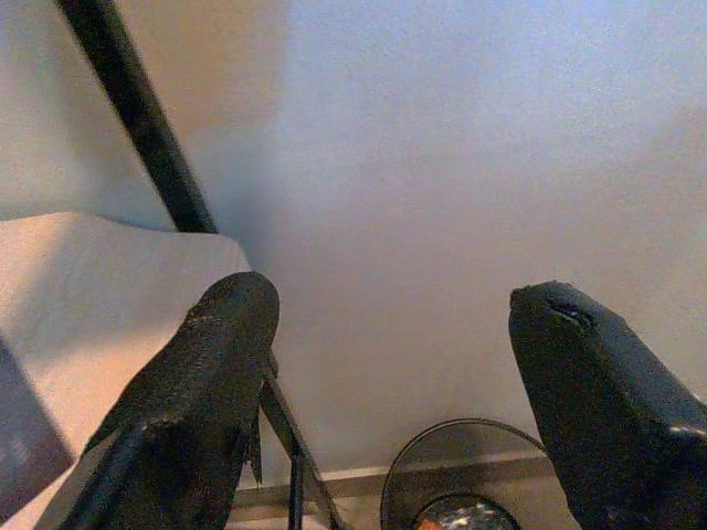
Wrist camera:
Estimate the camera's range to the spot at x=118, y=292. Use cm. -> Roughly 28.7 cm
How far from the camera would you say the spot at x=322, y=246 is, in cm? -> Roughly 42.1 cm
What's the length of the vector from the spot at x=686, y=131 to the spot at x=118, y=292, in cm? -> Roughly 44.0 cm
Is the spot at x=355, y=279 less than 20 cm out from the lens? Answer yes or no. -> No
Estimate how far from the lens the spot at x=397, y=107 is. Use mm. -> Roughly 327 mm
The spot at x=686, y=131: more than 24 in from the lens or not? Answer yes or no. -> No
